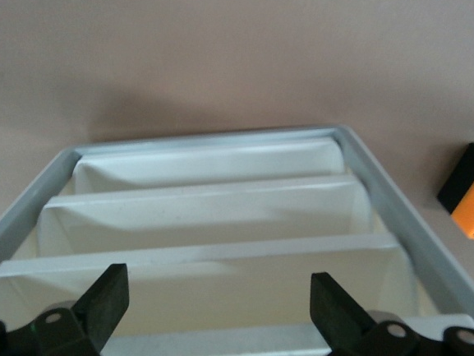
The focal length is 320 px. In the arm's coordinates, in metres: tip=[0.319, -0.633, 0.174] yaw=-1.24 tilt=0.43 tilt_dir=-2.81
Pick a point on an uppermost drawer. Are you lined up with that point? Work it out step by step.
Uppermost drawer: at (223, 341)
Going straight down, the gripper lands at: (229, 140)
Offset right in the picture ≈ 0.002 m
Offset up in the picture ≈ -0.008 m
Picture right, in the arm's axes = (cos(yaw), sin(yaw)) = (cos(-1.24), sin(-1.24)) = (0.325, -0.946)
Picture up, in the arm's axes = (-sin(yaw), cos(yaw)) = (0.946, 0.325)
Move = offset right × picture right + offset up × picture up = 0.002 × (0.325, -0.946) + (-0.008) × (0.946, 0.325) = (-0.007, -0.004) m
Goal = tip + move = (0.319, -0.633) + (-0.007, -0.004) = (0.312, -0.637) m
Length of the move = √((-0.007)² + (-0.004)²) = 0.008 m
Lined up (within 0.02 m)? 0.008 < 0.02, so yes
